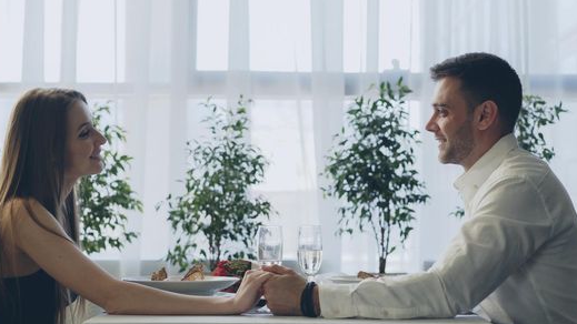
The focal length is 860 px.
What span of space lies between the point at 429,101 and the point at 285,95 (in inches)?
29.3

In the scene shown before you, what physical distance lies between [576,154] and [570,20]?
715 mm

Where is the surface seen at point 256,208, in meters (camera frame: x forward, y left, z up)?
(3.93, 0.15, -0.21)

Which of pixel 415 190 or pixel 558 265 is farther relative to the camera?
pixel 415 190

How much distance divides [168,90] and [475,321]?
3181 millimetres

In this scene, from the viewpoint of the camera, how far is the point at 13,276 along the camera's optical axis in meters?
1.85

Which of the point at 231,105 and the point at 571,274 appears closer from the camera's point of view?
the point at 571,274

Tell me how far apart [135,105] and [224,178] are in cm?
74

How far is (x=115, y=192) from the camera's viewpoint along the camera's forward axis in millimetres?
4238

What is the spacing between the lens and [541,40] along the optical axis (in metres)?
4.49

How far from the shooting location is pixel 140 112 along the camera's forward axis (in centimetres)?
437

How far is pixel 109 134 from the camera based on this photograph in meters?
4.09

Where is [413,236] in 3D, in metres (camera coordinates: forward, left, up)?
(4.40, -0.64, -0.39)

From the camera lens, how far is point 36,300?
6.11 feet

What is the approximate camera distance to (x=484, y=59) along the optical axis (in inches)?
83.8

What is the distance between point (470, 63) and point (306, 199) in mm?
2317

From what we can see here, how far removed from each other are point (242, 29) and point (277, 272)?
2885 mm

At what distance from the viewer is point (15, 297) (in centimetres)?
185

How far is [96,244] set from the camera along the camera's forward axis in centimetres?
390

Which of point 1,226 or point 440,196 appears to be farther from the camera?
point 440,196

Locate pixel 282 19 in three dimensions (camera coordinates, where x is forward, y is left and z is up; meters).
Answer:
(4.44, 0.03, 0.74)
